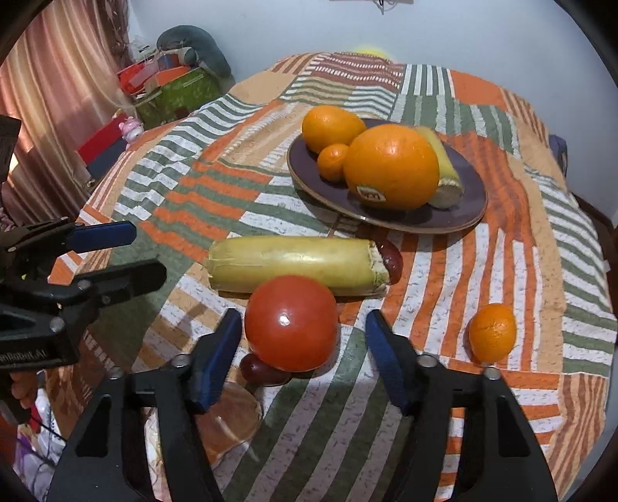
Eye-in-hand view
Q1. In this picture, how far from the camera is the tomato at (x=292, y=323)? Round it. Spell it out.
A1. Ten centimetres.

Q2. Distance of the spot at (x=357, y=309) from camera < 19 centimetres? Write 1 for yes and 0 for no.
A2. 1

Q3. Compared with the plate at (x=469, y=216), is the spot at (x=243, y=112) farther from the camera? Write 1 for yes and 0 for no.
A3. 1

Q4. the depth at the spot at (x=365, y=140)? Round it. Spell it out.
A4. Thirteen centimetres.

